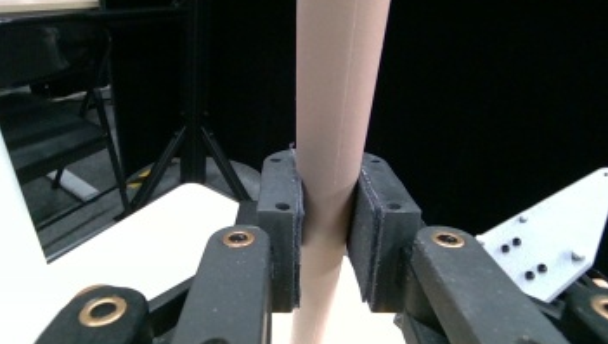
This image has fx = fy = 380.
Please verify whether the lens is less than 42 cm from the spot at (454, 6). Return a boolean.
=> False
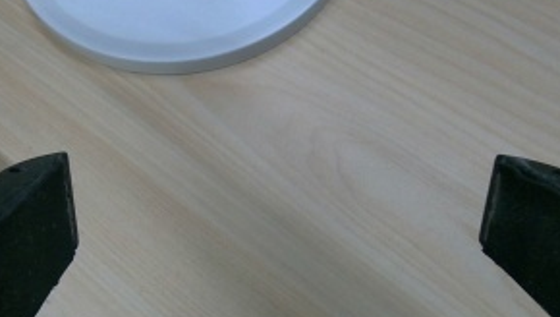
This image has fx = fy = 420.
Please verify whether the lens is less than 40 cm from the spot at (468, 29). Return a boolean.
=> True
